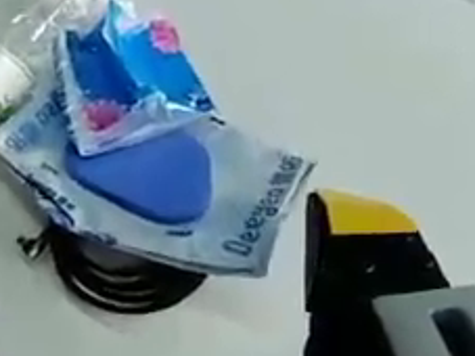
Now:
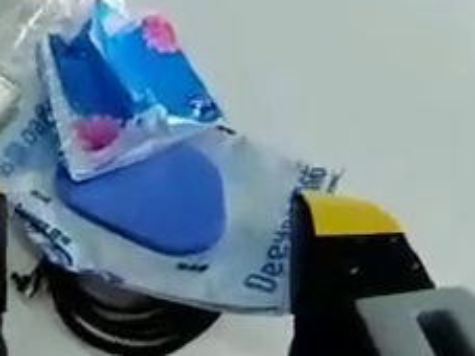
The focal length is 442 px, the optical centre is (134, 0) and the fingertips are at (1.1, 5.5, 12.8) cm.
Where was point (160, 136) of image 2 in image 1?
[159, 121]
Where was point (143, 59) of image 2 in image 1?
[148, 57]
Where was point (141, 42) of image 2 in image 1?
[147, 43]
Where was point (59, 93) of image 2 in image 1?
[72, 81]
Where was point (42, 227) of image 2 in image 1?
[50, 194]
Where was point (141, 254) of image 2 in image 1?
[135, 221]
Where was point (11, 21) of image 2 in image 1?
[31, 17]
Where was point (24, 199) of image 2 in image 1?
[34, 171]
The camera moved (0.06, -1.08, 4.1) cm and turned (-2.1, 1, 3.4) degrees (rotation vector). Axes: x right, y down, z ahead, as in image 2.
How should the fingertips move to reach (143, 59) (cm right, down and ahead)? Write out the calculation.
In image 1: (148, 57)
Lens distortion: small
Corrected for the turn = (148, 57) rotated by (2.1, -1, -3.4) degrees = (143, 40)
Parallax in y = 40 − 59 = -19 px
Pixels from centre = 40 − 0 = 40 px
Depth = (focal length × move down − pixels from centre × move ahead) ÷ parallax = (442 × (-1.08) − 40 × 4.1) ÷ (-19) = (-477.36 − 164) ÷ (-19) = -641.36 ÷ (-19) = 33.8 cm
Right of the camera = (x − centre x) × depth ÷ focal length = (143 − 134) × 33.8 ÷ 442 = 0.7 cm
Down from the camera = (y − centre y) × depth ÷ focal length = (59 − 0) × 33.8 ÷ 442 = 4.5 cm
Offset = (right, down, depth) − fingertips = (0.7, 4.5, 33.8) − (1.1, 5.5, 12.8) = (-0.4, -1.0, 21.0) cm
If I closed now, would that point be between the fingertips? no
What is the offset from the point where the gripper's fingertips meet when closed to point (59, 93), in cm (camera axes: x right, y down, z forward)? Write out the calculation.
In image 1: (72, 81)
Lens distortion: small
Corrected for the turn = (72, 81) rotated by (2.1, -1, -3.4) degrees = (69, 68)
Parallax in y = 68 − 93 = -25 px
Pixels from centre = 68 − 0 = 68 px
Depth = (focal length × move down − pixels from centre × move ahead) ÷ parallax = (442 × (-1.08) − 68 × 4.1) ÷ (-25) = (-477.36 − 278.8) ÷ (-25) = -756.16 ÷ (-25) = 30.2 cm
Right of the camera ≈ -5.3 cm
Down from the camera ≈ 6.5 cm
Offset = (right, down, depth) − fingertips = (-5.3, 6.5, 30.2) − (1.1, 5.5, 12.8) = (-6.4, 1.0, 17.4) cm
If I closed now, would that point be between the fingertips? no
